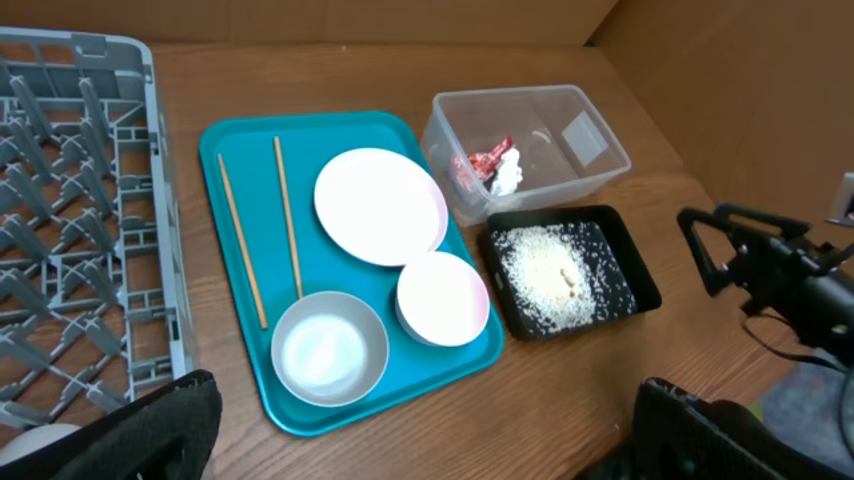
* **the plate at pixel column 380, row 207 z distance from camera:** 59.8 centimeters
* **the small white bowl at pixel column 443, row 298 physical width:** 11.5 centimeters
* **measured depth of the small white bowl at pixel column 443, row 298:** 55.1 centimeters
